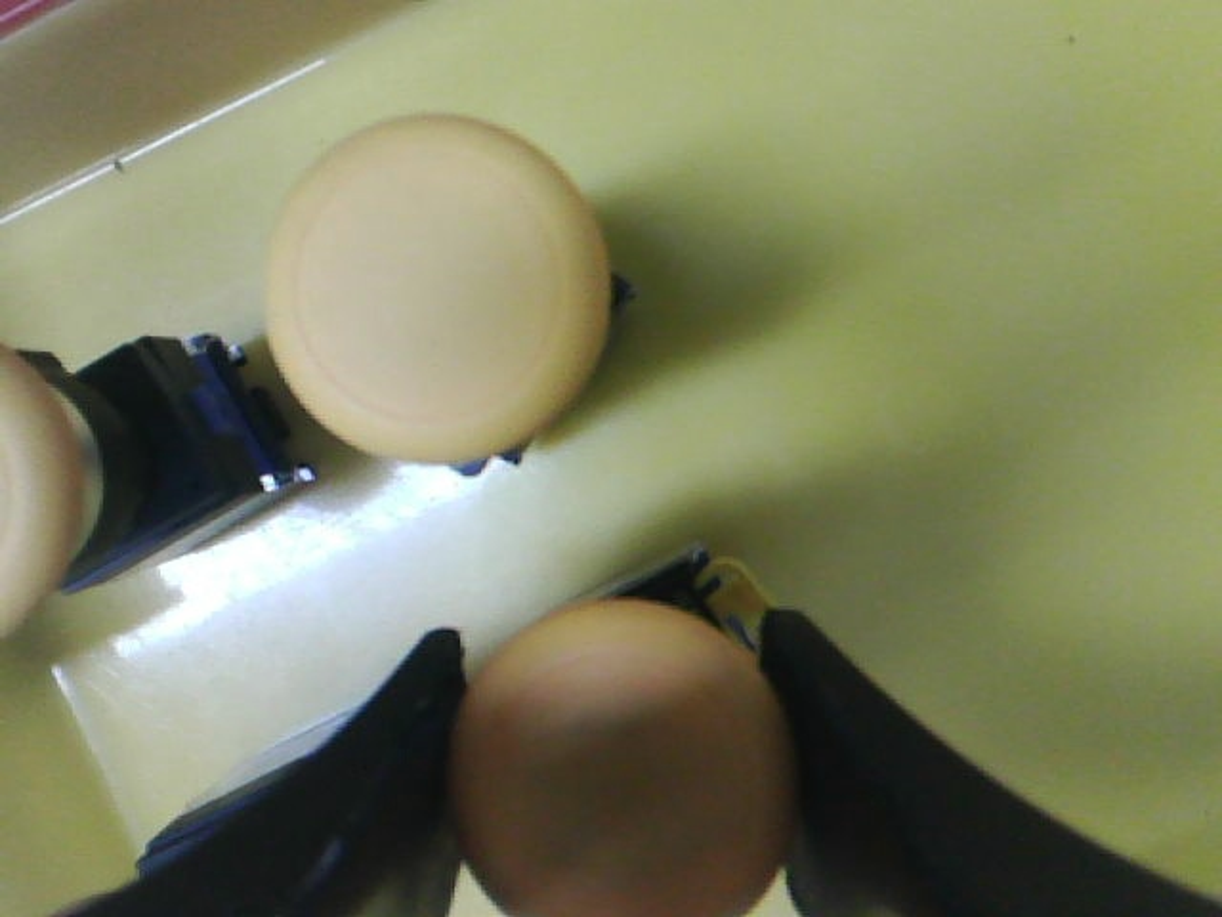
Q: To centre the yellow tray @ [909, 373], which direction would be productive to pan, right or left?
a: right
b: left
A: a: right
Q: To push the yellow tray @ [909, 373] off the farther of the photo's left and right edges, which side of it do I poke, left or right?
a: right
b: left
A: a: right
